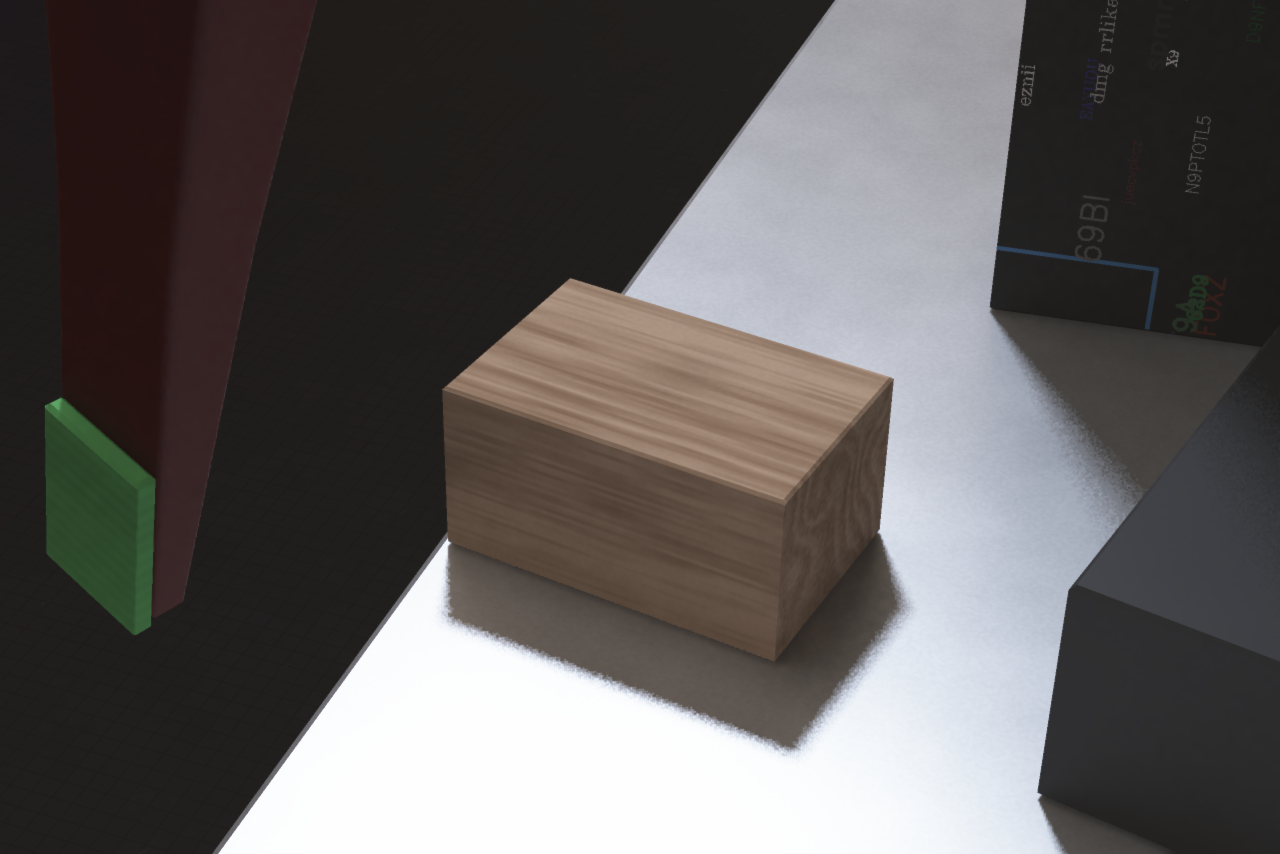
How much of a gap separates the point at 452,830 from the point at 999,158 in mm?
233

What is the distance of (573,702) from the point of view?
0.361m

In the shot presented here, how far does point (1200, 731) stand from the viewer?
323mm

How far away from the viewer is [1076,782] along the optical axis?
13.39 inches

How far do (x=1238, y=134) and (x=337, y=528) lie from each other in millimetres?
1289

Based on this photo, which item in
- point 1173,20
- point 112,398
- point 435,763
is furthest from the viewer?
point 1173,20

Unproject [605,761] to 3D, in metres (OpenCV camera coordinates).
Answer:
(-0.005, 0.050, 0.351)

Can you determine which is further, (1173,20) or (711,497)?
(1173,20)

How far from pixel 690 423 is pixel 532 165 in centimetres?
176.5

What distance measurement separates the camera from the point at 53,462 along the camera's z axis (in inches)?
9.00

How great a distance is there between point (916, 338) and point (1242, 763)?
14.5 centimetres

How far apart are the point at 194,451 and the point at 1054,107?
0.815 feet

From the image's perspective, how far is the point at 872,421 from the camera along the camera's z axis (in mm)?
377

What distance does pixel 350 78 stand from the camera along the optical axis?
7.388ft

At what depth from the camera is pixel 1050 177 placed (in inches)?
17.27

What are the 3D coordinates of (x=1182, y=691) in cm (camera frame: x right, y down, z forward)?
(7.4, 3.6, 32.1)

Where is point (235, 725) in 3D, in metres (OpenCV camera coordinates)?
(-0.258, 0.190, 1.494)

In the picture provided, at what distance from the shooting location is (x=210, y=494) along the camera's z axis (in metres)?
1.697

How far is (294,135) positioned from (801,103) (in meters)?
1.674

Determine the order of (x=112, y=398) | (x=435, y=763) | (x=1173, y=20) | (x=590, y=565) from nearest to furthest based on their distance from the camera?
(x=112, y=398) < (x=435, y=763) < (x=590, y=565) < (x=1173, y=20)

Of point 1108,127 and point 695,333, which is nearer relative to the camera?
point 695,333

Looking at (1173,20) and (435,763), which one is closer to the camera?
(435,763)

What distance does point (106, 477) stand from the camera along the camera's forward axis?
222 millimetres
